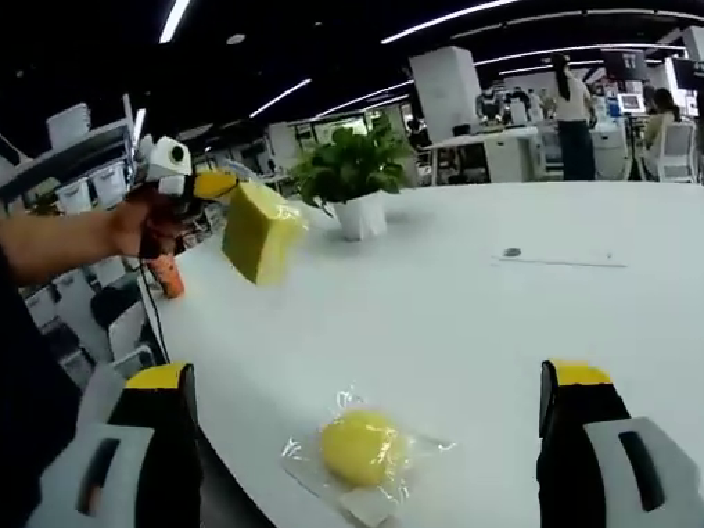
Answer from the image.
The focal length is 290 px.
How far from the camera would you say point (530, 132) is? [feet] A rough figure will do. Just the number. -> 8
What's the length of the vector from point (530, 132) to point (561, 373)? [feet] A rough figure will do. Just the number. -> 11
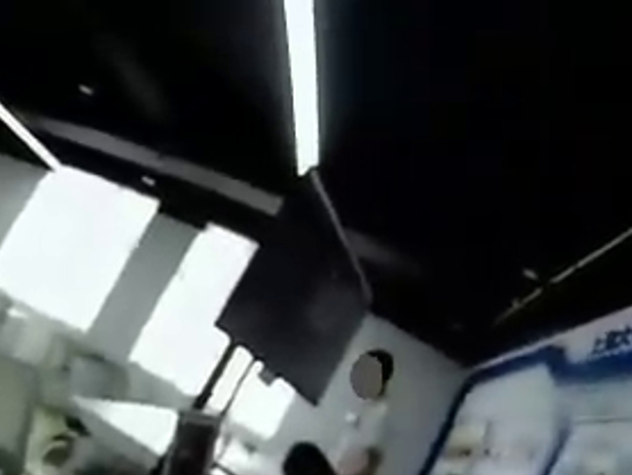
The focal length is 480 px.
How far from the camera would you say point (392, 323) is? [feet] A rough figure will do. Just the number. -> 16
What's the length of the vector from point (139, 426) to point (392, 323)? [feet] A rough figure will do. Just the number. -> 10
